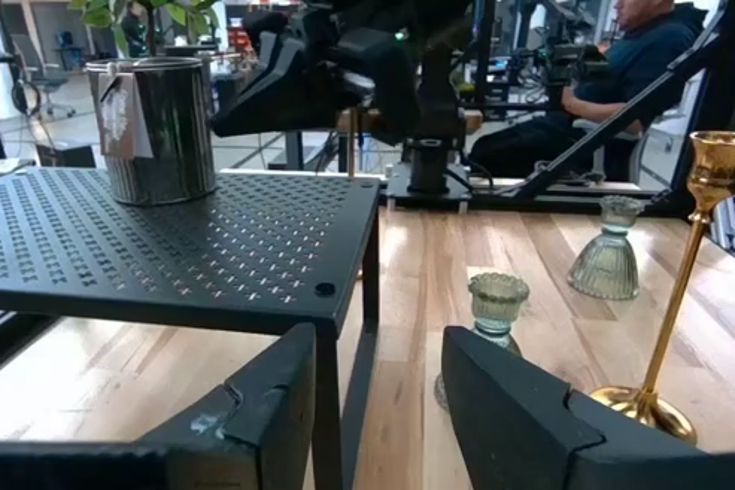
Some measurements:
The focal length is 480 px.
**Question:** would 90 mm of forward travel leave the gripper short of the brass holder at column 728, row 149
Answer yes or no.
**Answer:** yes

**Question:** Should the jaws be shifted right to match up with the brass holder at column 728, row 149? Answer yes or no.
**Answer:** yes

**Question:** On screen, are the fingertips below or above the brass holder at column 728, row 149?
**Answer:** below

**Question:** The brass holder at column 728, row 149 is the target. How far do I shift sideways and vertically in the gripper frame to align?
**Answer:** right by 175 mm / up by 33 mm

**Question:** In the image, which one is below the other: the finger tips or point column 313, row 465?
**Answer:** point column 313, row 465

